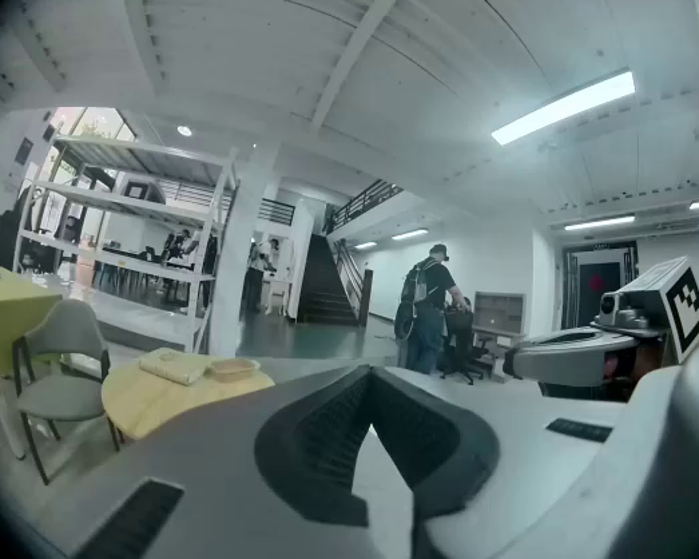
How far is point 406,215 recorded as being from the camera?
431.0 centimetres

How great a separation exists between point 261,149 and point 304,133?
1.723 feet

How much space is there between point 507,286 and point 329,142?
336.7 centimetres

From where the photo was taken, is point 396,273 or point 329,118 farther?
point 396,273

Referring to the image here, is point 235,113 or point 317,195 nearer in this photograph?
point 235,113

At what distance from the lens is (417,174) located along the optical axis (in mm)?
2561

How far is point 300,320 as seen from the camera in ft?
13.23

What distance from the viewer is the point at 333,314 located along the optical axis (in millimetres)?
4580

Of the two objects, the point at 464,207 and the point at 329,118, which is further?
the point at 464,207

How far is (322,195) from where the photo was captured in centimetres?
839.1

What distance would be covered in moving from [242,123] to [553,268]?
557.8 centimetres

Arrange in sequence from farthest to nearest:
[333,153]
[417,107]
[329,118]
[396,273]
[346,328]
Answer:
[396,273] > [346,328] > [333,153] > [329,118] > [417,107]

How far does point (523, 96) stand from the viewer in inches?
36.29

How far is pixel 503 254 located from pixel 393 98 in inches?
114.97

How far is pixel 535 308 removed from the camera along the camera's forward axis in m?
2.37

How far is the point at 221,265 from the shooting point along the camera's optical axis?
1682 millimetres

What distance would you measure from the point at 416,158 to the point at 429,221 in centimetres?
233.2

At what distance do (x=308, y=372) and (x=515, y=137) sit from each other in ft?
9.95

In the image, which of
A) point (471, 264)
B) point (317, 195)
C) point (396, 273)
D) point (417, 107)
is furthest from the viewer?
point (317, 195)

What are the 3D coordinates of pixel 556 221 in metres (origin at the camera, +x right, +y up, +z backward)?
(3.746, 0.982, -2.457)

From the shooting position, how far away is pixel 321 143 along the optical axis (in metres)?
2.00

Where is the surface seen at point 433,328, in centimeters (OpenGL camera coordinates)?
(94.0, -57.0, -214.7)

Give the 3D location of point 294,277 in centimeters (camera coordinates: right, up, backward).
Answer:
(-114.5, 3.3, -419.8)
